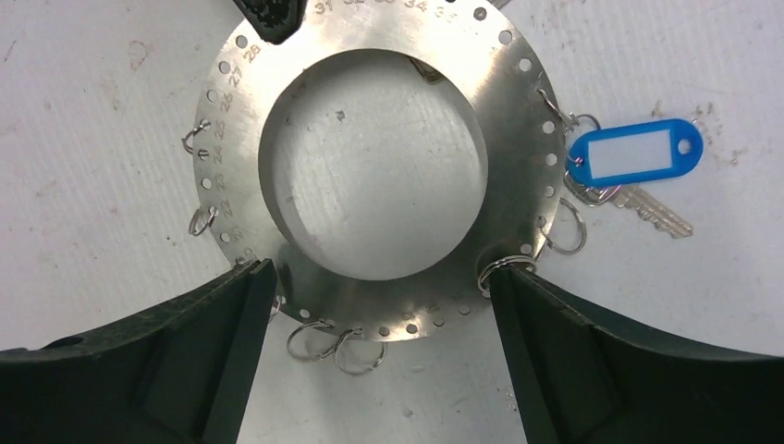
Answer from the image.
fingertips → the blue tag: 11.2 cm
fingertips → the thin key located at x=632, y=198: 10.3 cm
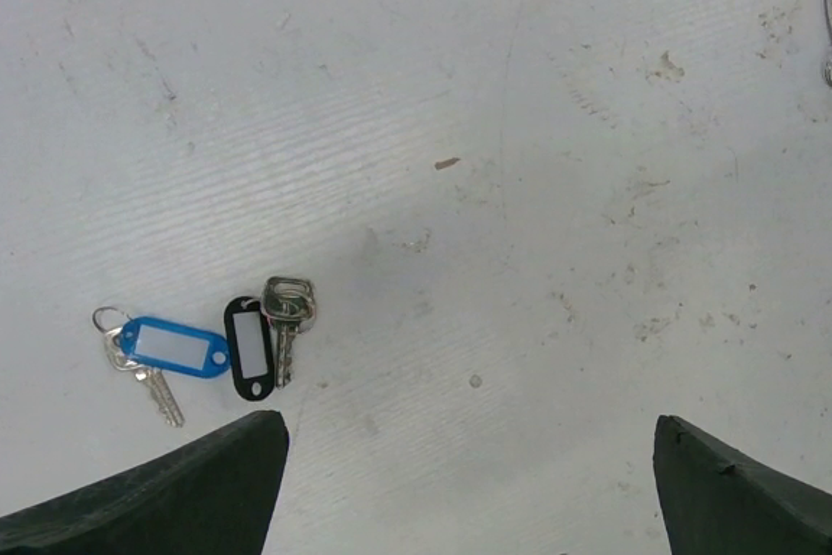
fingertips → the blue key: 20.2 cm
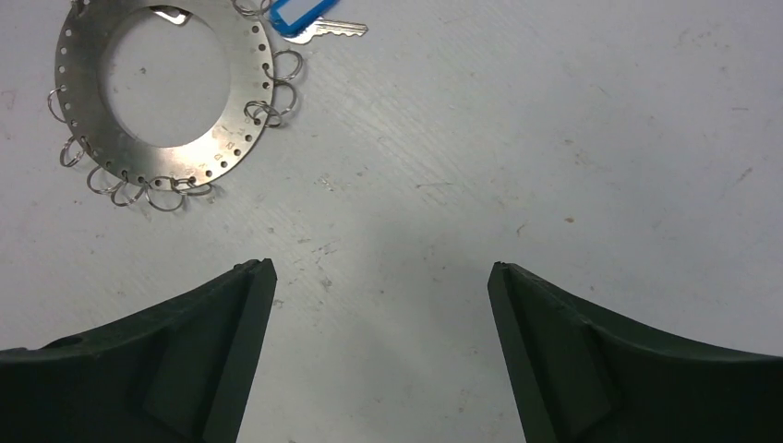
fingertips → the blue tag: 18.1 cm
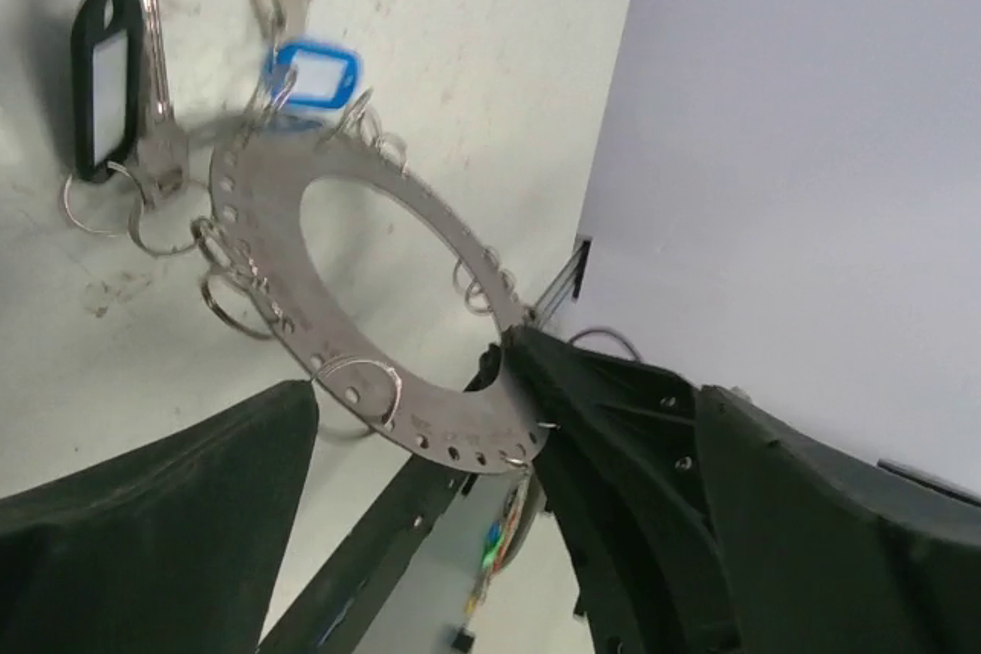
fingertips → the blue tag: 15.2 cm
